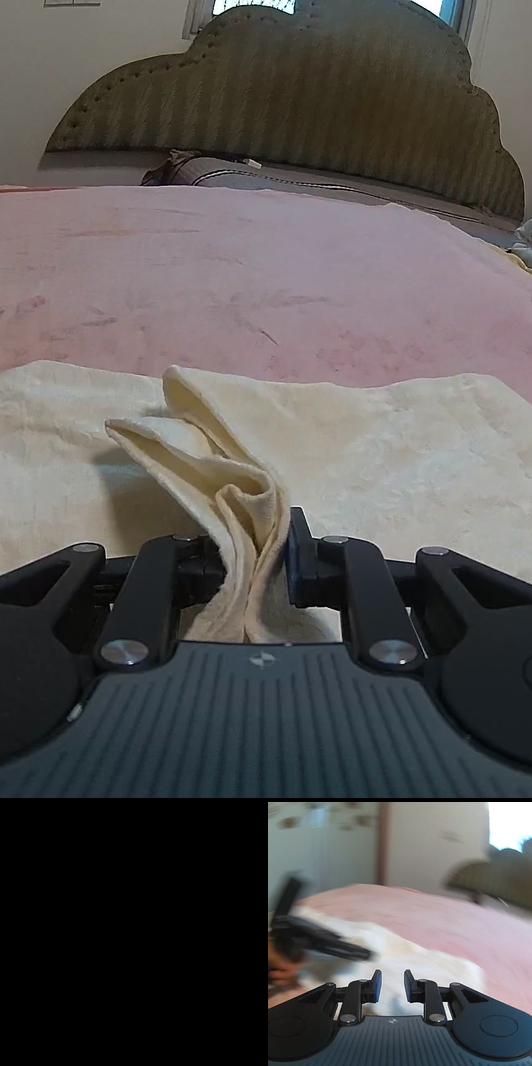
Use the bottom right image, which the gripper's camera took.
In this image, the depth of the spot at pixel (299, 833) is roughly 0.717 m.
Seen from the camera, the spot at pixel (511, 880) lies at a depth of 1.113 m.
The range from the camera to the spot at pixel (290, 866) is 0.754 m.
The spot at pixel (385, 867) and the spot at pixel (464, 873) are 0.920 m apart.
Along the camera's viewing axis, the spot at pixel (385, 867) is 1.709 m out.
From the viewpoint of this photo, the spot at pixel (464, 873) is 1.322 m away.
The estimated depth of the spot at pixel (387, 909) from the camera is 0.570 m.
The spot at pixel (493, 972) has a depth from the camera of 0.287 m.
